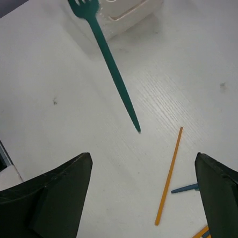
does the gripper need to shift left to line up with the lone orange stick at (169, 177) No.
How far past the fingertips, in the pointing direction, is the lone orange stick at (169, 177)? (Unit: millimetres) 108 millimetres.
